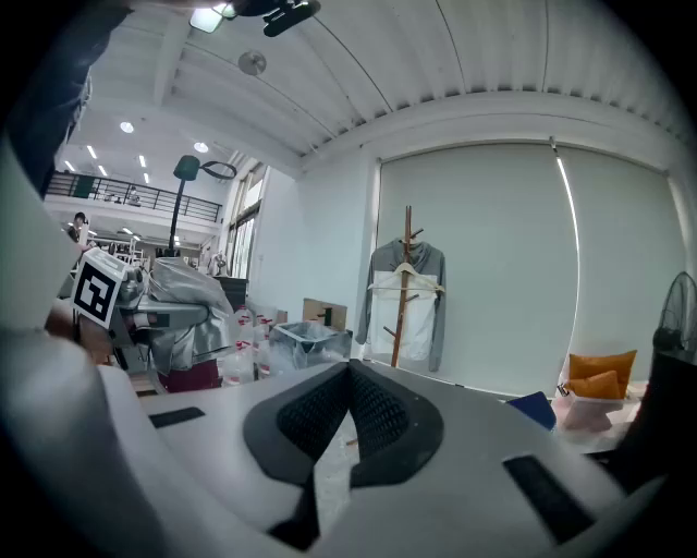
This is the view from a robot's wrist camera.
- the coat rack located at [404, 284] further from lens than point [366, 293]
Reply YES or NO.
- NO
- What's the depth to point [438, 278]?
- 2.8 feet from the camera.
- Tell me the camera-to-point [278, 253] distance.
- I'd estimate 7.5 feet.
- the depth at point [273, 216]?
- Point [273, 216] sits about 8.2 feet away.
